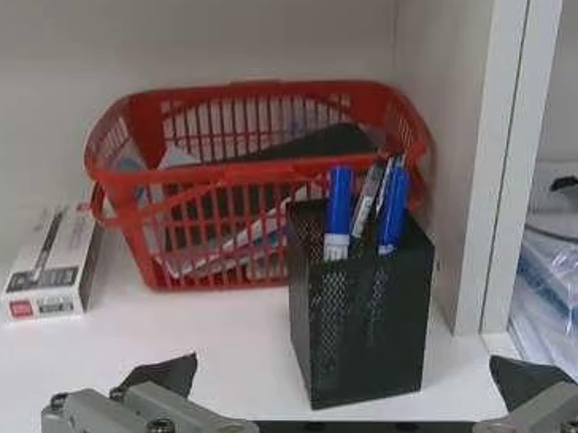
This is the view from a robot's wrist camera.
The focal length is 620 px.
Operator: With pixel [531, 5] as zero, what's the depth of pixel [59, 129]?
Robot: roughly 27.4 centimeters
Operator: Point to the red basket.
Robot: [251, 173]
Operator: Is pixel [507, 175] at less than 80 centimeters from the camera? Answer yes or no.
Robot: yes
